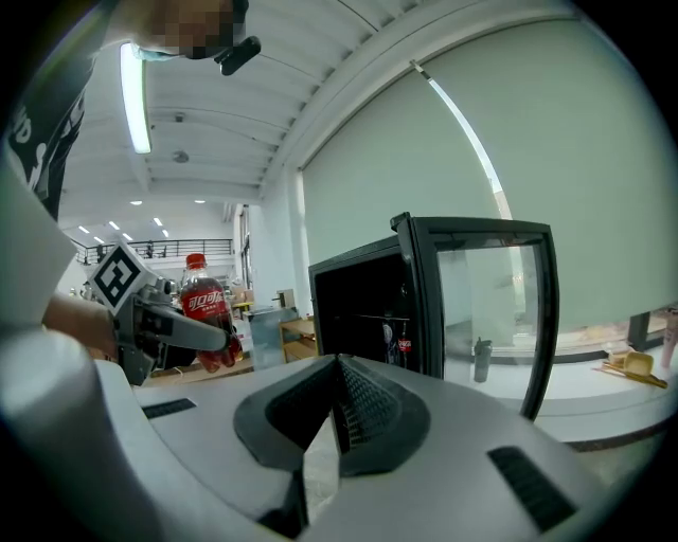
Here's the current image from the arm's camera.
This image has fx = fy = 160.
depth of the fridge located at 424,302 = 0.19 m
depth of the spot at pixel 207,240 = 4.98 m
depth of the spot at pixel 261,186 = 2.74 m
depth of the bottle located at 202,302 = 0.16 m
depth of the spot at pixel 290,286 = 1.92 m
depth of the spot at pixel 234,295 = 3.67 m
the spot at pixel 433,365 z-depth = 0.18 m
